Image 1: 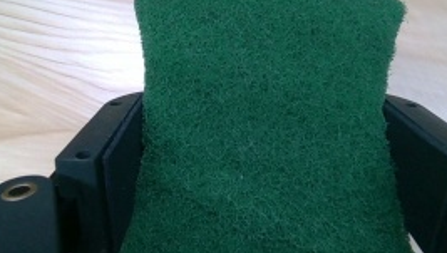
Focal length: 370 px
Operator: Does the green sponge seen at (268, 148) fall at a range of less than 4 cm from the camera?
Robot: no
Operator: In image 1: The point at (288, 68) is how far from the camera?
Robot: approximately 8.7 cm
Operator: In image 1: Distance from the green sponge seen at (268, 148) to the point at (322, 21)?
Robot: approximately 3.5 cm
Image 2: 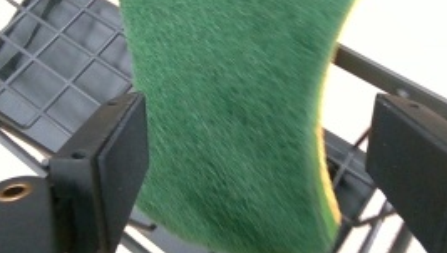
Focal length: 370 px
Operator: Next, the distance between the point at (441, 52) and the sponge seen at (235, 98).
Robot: approximately 19.1 cm
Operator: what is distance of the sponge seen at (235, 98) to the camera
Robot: approximately 11.1 cm
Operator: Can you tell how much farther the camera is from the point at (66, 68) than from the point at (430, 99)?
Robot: approximately 11.3 cm
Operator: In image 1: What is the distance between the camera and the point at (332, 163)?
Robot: approximately 8.3 cm
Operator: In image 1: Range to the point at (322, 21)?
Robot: approximately 8.9 cm
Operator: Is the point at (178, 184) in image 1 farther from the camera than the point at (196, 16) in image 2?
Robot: no
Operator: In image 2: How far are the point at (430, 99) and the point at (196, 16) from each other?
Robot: approximately 7.2 cm
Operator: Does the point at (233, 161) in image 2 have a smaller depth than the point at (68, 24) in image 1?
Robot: yes
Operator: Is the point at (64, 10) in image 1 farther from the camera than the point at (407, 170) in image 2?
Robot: yes
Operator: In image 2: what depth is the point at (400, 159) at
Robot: approximately 8.4 cm
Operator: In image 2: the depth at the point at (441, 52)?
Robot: approximately 23.5 cm
